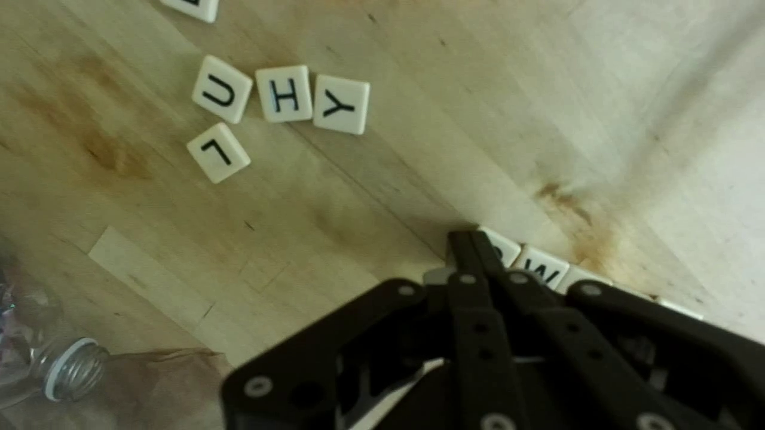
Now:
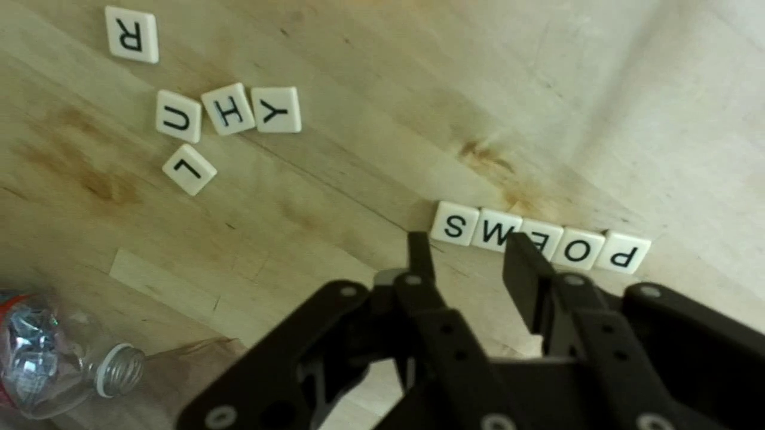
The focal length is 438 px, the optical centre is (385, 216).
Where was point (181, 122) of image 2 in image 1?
[225, 96]
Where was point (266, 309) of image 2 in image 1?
[266, 327]
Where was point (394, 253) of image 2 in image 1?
hidden
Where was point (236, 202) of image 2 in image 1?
[263, 200]
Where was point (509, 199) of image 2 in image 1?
[578, 254]
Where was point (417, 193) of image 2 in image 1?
[476, 229]
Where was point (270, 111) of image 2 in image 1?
[334, 105]
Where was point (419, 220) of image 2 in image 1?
hidden
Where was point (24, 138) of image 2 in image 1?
[25, 79]
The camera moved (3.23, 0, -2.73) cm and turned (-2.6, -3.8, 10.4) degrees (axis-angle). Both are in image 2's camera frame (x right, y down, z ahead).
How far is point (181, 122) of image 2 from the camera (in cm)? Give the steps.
Match in image 1: (225, 96)
Lens distortion: small
With the camera's turn undone = (225, 96) rotated by (2.6, 3.8, -10.4) degrees = (235, 106)
Disparity in x = 235 - 181 = 54 px
Pixels from centre = 235 - 385 = -150 px
Depth = (focal length * move right - pixels from centre * move ahead) / disparity = (438 * 3.23 - (-150) * (-2.73)) / 54 = (1414.74 - 409.5) / 54 = 1005.24 / 54 = 18.6 cm
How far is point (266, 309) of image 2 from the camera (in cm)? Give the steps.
Match in image 1: (266, 327)
Lens distortion: small
With the camera's turn undone = (266, 327) rotated by (2.6, 3.8, -10.4) degrees = (317, 321)
Disparity in x = 317 - 266 = 51 px
Pixels from centre = 317 - 385 = -68 px
Depth = (focal length * move right - pixels from centre * move ahead) / disparity = (438 * 3.23 - (-68) * (-2.73)) / 51 = (1414.74 - 185.64) / 51 = 1229.1 / 51 = 24.1 cm
